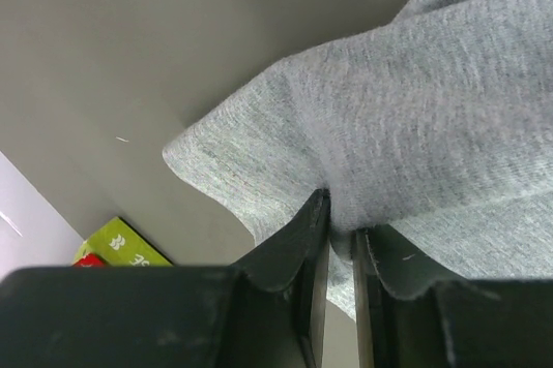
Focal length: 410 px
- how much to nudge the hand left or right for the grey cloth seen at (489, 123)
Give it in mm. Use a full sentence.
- The off-center distance of the grey cloth seen at (489, 123) from the gripper centerline is 41 millimeters to the right.
